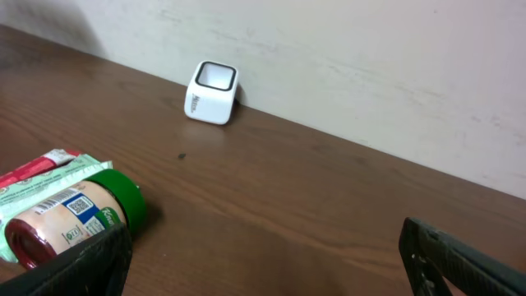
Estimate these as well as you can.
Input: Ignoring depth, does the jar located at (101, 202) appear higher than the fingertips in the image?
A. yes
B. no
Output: A
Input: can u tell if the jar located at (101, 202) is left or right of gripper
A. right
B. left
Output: B
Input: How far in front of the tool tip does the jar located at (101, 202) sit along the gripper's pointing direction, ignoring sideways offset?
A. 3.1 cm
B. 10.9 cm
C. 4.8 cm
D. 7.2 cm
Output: B
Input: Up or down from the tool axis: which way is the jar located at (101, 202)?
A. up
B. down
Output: B
